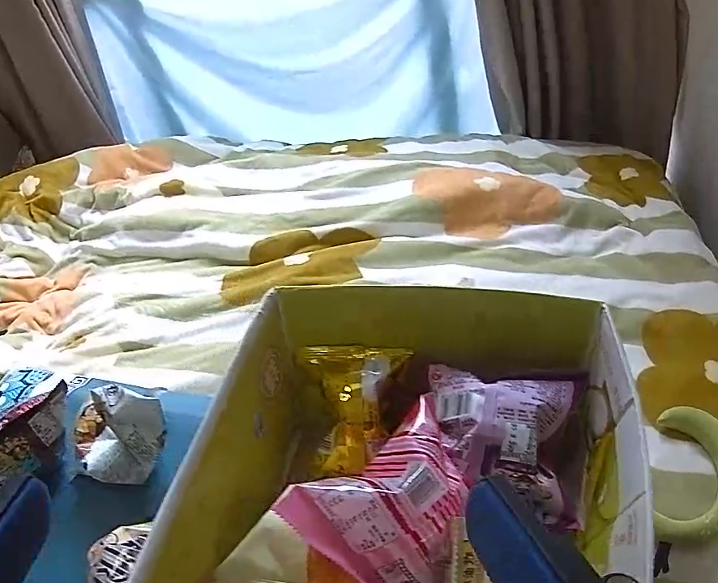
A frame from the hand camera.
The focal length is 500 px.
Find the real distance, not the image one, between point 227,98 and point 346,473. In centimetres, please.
143.3 centimeters
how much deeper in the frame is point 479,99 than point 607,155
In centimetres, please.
33.4 centimeters
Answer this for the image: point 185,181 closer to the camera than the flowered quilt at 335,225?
no
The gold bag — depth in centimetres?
33.7 centimeters
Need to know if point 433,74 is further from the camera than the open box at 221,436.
yes
